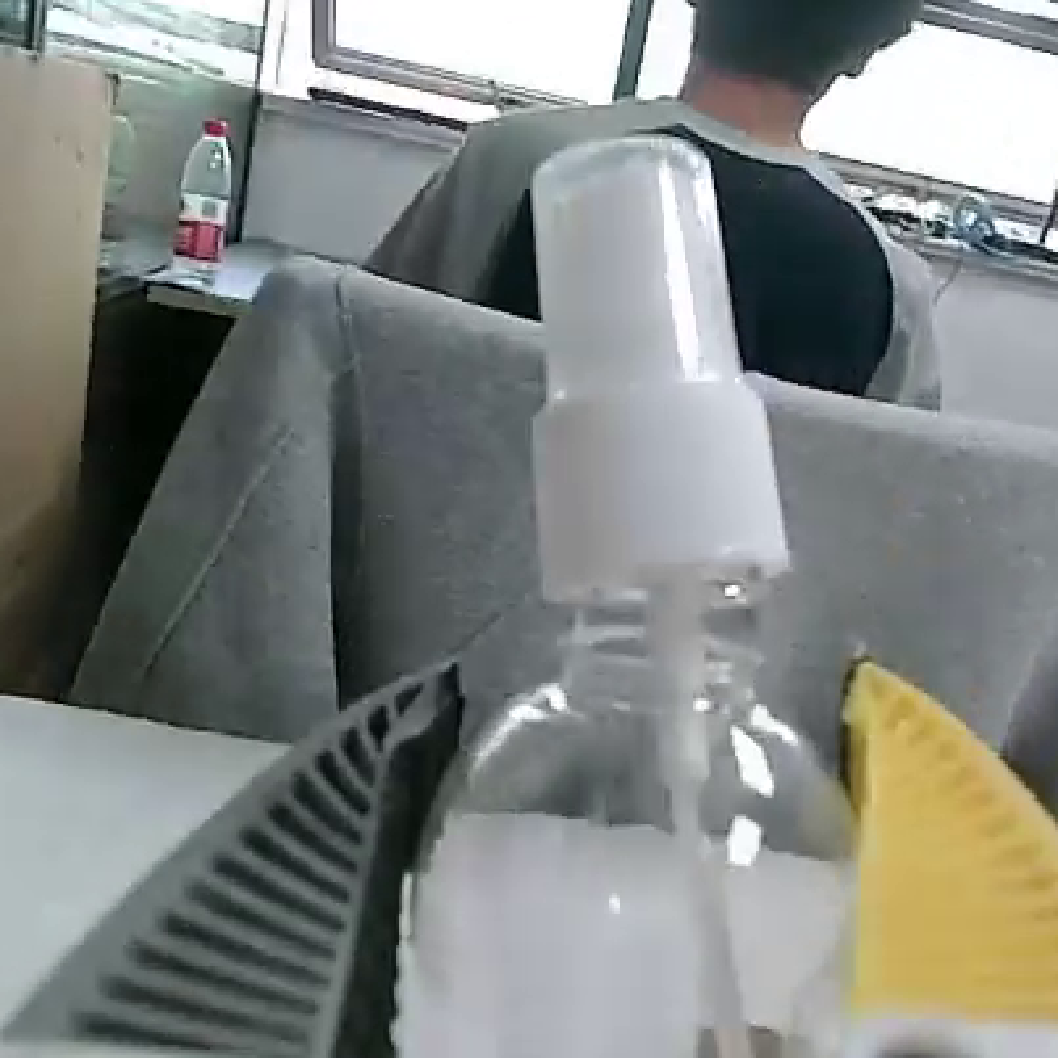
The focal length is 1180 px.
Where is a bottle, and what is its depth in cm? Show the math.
Pixel: (206, 179)
Endpoints: (195, 281), (214, 119)
Span in the image = √((214 − 195)² + (281 − 119)²) = 163 px
True span ≈ 20.6 cm
Distance = focal length × true span ÷ span in the image = 1180 × 20.6 ÷ 163 = 149.1 cm
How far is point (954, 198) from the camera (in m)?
2.32
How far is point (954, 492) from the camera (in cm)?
52.1
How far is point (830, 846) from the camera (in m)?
0.10
